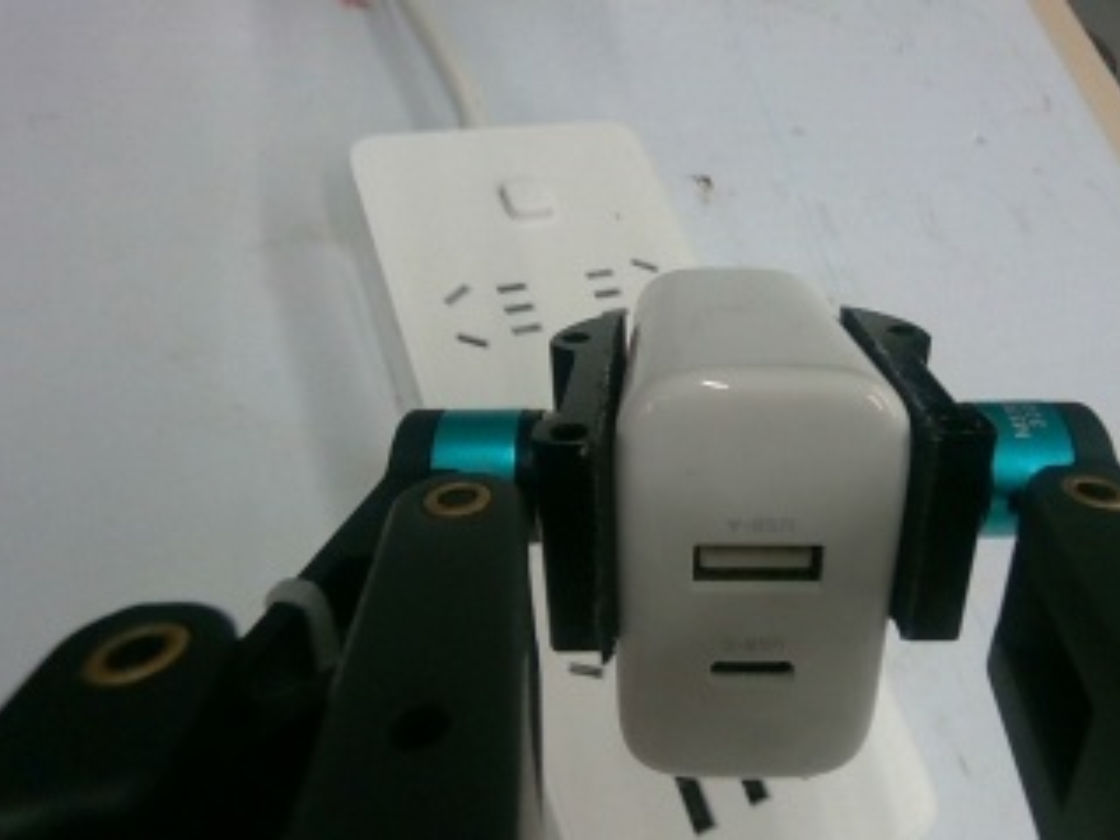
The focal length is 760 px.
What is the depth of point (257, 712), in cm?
6.0
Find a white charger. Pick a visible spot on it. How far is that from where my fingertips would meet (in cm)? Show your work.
Where the fingertips would meet: pixel (730, 477), depth ≈ 11.2 cm
White charger: pixel (761, 526), depth ≈ 8.6 cm
Forward = object depth - fingertip depth = 8.6 - 11.2 = -2.6 cm
Right of the fingertips ≈ 0.1 cm
Down from the fingertips ≈ 0.4 cm
Straight-line distance = √(forward² + right² + down²) = √((-2.6)² + 0.1² + 0.4²) = 2.6 cm
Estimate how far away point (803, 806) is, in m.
0.167
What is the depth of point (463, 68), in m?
0.262
